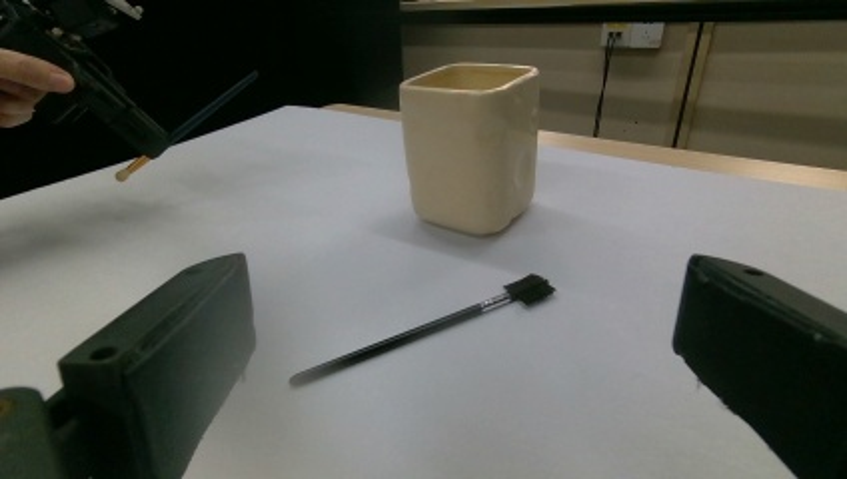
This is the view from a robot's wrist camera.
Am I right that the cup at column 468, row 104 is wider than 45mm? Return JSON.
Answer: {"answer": true}
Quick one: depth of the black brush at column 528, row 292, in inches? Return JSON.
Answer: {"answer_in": 10.6}
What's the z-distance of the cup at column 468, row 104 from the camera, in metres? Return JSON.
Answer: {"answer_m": 0.273}
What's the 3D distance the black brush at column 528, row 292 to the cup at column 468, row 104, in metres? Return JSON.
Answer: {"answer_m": 0.124}
